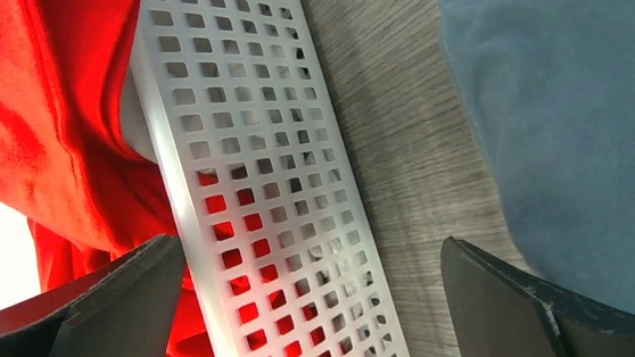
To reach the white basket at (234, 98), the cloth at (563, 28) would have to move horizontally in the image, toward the left.
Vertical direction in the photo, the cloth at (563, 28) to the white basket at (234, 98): down.
